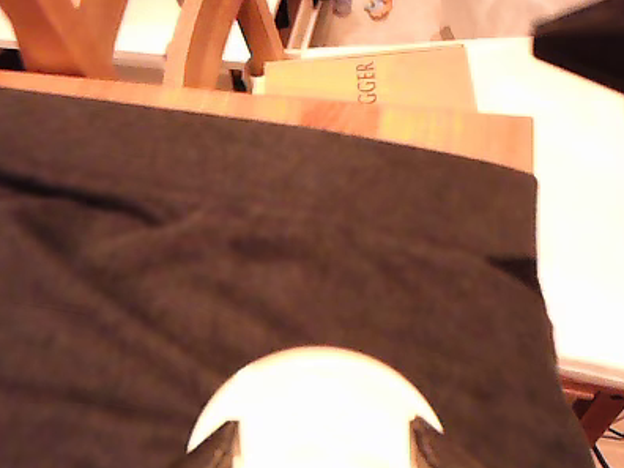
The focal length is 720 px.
Depth-wise, the table at pixel (101, 262) or pixel (185, 38): which comes first? Reply in plain English.
Answer:
The table at pixel (101, 262) is closer.
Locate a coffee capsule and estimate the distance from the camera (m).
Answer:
I'd need a view that shows the coffee capsule, and this one doesn't.
i need the depth for pixel (208, 134)
Reply in plain English.
Answer:
Its depth is about 0.393 m.
